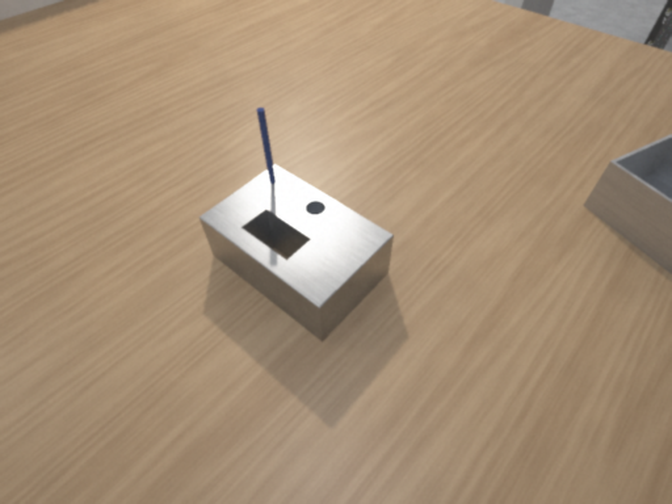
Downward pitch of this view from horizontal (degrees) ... 51
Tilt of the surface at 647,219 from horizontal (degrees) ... 90
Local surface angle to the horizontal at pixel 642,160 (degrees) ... 90
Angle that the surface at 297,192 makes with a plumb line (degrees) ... 90
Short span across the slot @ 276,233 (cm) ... 2
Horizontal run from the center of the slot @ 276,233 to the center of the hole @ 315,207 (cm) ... 3
